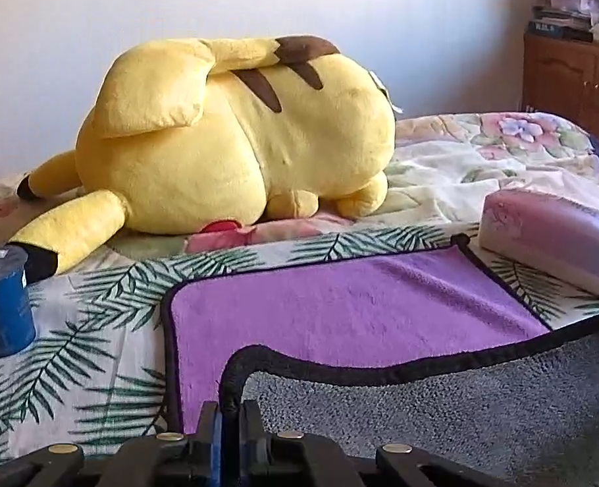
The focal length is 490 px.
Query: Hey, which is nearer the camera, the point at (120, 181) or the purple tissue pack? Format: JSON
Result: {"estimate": "purple tissue pack"}
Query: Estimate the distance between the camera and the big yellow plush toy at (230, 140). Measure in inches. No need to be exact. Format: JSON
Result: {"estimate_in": 20}
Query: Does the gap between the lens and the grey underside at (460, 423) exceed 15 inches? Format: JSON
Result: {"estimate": false}
